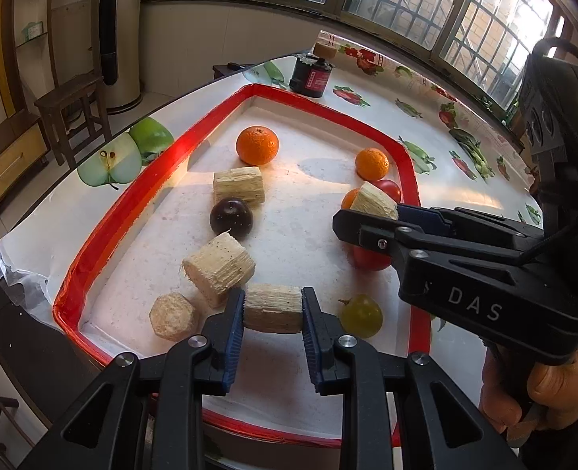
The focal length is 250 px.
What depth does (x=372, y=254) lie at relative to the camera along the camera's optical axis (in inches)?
6.29

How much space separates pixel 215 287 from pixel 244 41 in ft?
5.243

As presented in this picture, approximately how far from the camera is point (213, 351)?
0.073 m

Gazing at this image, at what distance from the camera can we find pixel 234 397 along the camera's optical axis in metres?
0.107

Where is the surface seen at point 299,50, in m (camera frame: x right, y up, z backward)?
(0.080, 1.052, -1.111)

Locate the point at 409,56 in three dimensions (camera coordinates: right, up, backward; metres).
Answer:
(0.669, 0.943, -0.931)

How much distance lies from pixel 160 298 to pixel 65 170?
1.551m

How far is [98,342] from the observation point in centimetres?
9.5

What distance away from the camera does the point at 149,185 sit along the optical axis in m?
0.141

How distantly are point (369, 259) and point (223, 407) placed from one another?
0.130 m

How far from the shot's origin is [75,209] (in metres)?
0.124

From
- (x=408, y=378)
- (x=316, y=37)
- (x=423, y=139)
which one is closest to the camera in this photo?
(x=408, y=378)

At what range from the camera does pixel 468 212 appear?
141 mm

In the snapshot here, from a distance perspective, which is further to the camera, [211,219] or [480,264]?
[211,219]

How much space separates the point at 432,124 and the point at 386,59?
19.1 cm

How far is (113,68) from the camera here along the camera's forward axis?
104.3cm

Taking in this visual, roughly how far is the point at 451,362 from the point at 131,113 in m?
2.036

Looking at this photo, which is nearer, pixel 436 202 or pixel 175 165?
pixel 175 165

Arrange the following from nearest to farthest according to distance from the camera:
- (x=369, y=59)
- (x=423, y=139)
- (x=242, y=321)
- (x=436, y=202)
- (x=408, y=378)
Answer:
(x=408, y=378)
(x=242, y=321)
(x=436, y=202)
(x=423, y=139)
(x=369, y=59)

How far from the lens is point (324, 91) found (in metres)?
0.377

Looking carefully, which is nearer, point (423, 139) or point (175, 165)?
point (175, 165)

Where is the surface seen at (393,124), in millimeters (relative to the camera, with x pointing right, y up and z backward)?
(188, 193, -376)

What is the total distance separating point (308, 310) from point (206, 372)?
0.165ft
